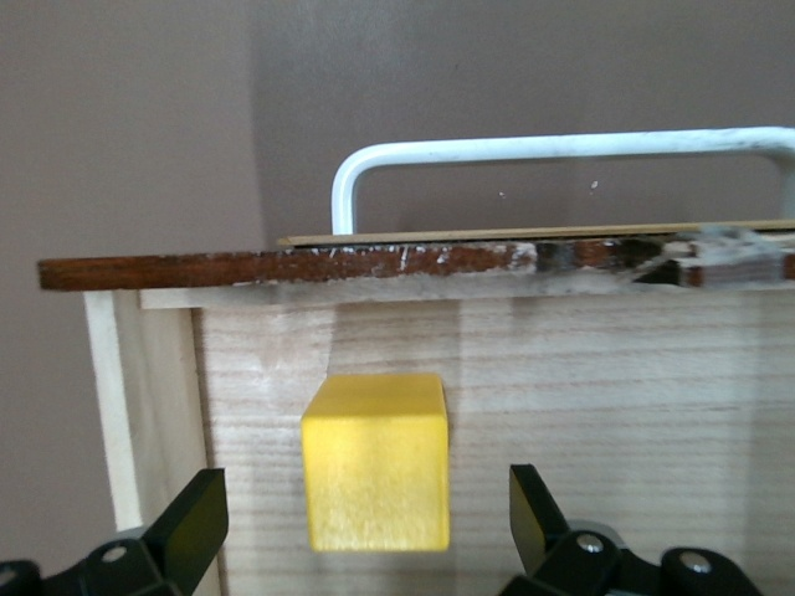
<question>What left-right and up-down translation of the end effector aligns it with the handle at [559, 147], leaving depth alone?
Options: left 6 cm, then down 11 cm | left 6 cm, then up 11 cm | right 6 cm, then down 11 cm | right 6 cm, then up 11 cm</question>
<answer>right 6 cm, then up 11 cm</answer>
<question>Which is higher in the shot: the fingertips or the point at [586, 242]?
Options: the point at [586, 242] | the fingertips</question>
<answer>the point at [586, 242]</answer>
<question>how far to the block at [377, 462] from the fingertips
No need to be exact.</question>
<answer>1 cm</answer>
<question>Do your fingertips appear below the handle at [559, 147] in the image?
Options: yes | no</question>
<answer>yes</answer>
